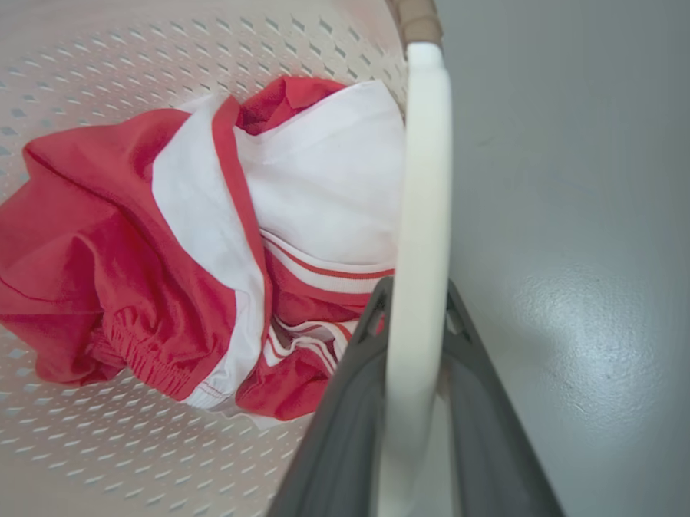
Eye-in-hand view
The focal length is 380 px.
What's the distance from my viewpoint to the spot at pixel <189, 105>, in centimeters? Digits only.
21.9
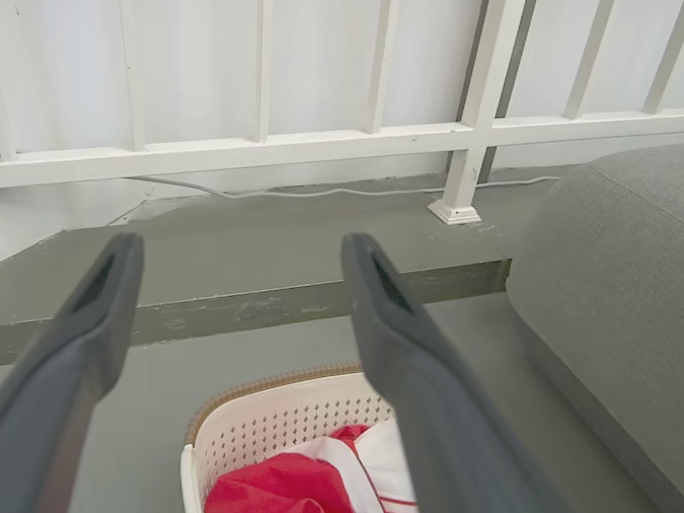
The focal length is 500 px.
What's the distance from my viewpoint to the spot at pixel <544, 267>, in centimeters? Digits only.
69.4
